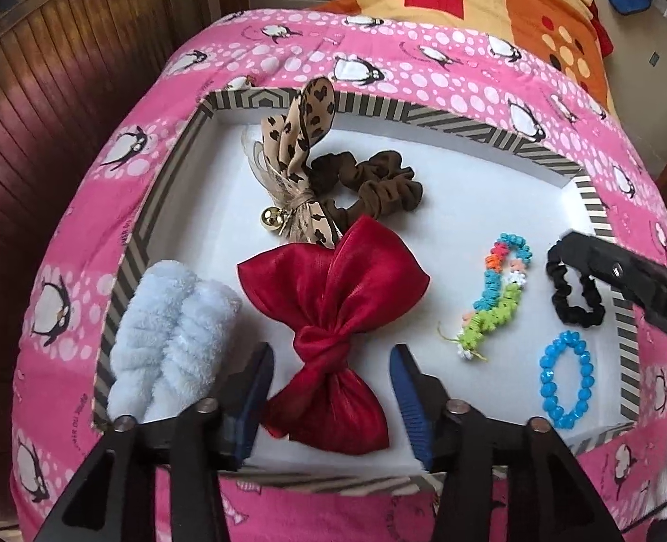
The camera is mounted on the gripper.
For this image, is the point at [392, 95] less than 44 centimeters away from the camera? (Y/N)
Y
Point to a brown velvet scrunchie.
[381, 185]
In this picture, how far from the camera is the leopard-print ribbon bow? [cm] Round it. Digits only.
15
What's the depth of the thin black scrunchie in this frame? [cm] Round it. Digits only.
17
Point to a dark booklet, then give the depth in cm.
not visible
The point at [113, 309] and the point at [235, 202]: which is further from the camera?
point at [235, 202]
